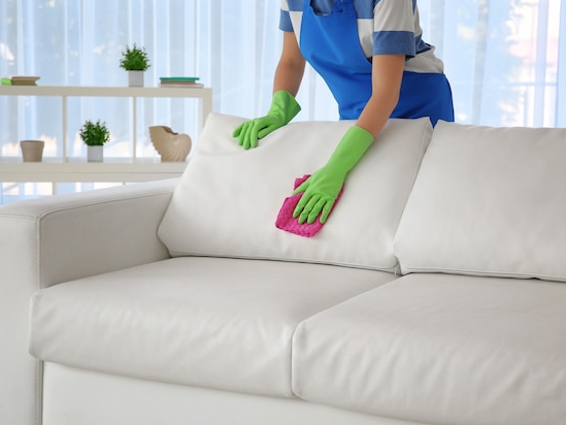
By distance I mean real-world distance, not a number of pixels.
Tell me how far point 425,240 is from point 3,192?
3471 millimetres

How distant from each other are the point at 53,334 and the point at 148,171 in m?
1.97

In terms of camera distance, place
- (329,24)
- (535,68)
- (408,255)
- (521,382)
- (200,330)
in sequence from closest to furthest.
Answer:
(521,382) → (200,330) → (408,255) → (329,24) → (535,68)

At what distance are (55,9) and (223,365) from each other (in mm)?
3519

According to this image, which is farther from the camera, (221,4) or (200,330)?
(221,4)

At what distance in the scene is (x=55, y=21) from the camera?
4.62 meters

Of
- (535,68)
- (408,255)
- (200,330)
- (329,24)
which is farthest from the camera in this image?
(535,68)

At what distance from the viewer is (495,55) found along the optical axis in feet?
14.7

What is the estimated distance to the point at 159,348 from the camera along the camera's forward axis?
1.56 metres

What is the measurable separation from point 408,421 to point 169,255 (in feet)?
2.88

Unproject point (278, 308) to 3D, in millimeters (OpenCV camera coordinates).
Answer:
(-7, 162, 1521)

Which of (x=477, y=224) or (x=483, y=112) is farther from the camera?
(x=483, y=112)

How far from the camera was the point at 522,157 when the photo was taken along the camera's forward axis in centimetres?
181

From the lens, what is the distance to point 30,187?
15.8 feet

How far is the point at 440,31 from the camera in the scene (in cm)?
450

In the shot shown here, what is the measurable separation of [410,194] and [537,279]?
0.32 m

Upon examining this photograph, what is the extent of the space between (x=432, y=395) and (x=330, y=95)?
11.1 ft

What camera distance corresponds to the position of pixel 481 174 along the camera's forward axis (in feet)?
5.96

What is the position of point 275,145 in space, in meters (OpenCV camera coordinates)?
(-0.02, -0.15, 2.08)

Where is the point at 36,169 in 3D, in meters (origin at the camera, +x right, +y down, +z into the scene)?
(-0.97, -0.17, 3.58)

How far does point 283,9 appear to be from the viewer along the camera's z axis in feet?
7.65

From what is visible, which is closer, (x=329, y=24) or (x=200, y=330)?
(x=200, y=330)

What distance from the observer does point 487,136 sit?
1884 mm
